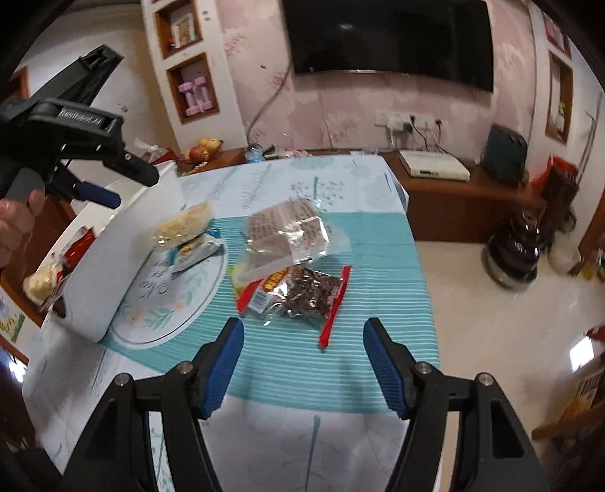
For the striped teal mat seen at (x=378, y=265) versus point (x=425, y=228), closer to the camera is the striped teal mat seen at (x=378, y=265).
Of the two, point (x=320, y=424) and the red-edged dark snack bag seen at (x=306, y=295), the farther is the red-edged dark snack bag seen at (x=306, y=295).
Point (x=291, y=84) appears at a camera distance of 95.7cm.
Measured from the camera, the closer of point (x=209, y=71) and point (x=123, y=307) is point (x=123, y=307).
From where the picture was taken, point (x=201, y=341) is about 19.1cm away.
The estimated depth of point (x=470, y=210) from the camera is 89.4cm.
